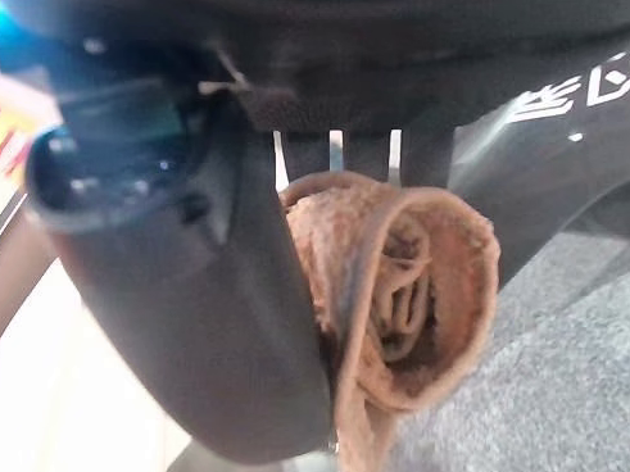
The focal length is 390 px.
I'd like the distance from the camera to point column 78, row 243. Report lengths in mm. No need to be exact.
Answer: Measured from the camera, point column 78, row 243 is 51 millimetres away.
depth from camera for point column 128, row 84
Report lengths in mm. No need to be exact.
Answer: The distance between the camera and point column 128, row 84 comes out to 49 millimetres.
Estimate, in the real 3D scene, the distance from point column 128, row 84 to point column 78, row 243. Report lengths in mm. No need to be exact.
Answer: Measured in 3D, the distance from point column 128, row 84 to point column 78, row 243 is 21 millimetres.
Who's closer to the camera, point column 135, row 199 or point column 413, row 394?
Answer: Between point column 135, row 199 and point column 413, row 394, the one closer to the camera is point column 135, row 199.
